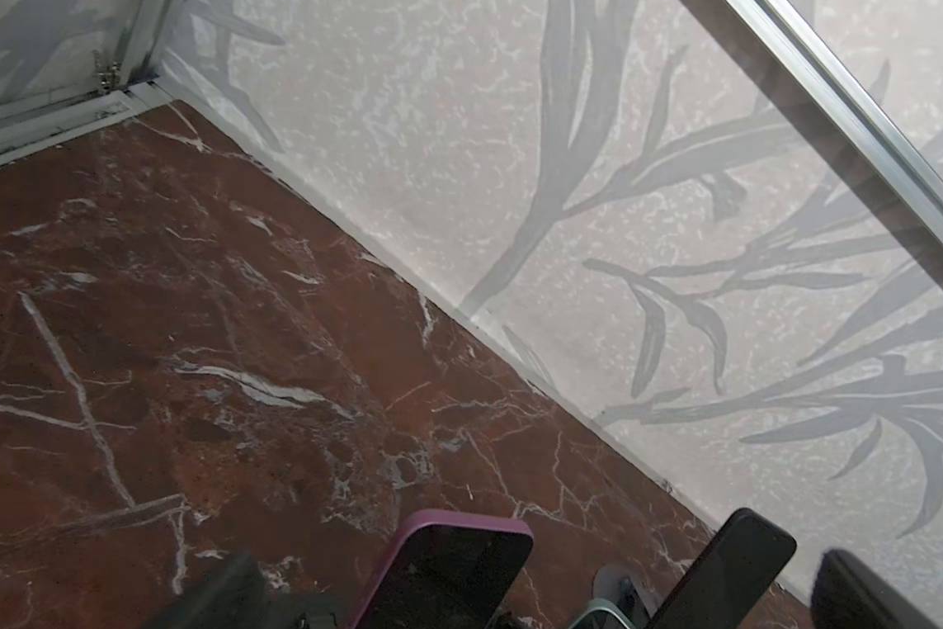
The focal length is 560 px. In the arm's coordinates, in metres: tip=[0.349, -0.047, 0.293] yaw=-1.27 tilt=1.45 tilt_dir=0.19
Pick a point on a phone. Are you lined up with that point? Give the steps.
Phone: pixel (450, 565)
Going straight down, the gripper lands: below the picture
Gap right in the picture ~ 0.064 m
Gap up in the picture ~ 0.079 m
Picture right, in the arm's axes = (cos(yaw), sin(yaw)) = (cos(-1.27), sin(-1.27)) = (0.296, -0.955)
Picture up, in the arm's axes = (-sin(yaw), cos(yaw)) = (0.955, 0.296)
Move = gap right * picture right + gap up * picture up = 0.064 * (0.296, -0.955) + 0.079 * (0.955, 0.296) = (0.094, -0.038) m
New position = tip + move = (0.349, -0.047) + (0.094, -0.038) = (0.443, -0.085) m
Distance to move = sqrt(0.094**2 + (-0.038)**2) = 0.101 m
Lined up (within 0.02 m)? 0.101 >= 0.02, so no
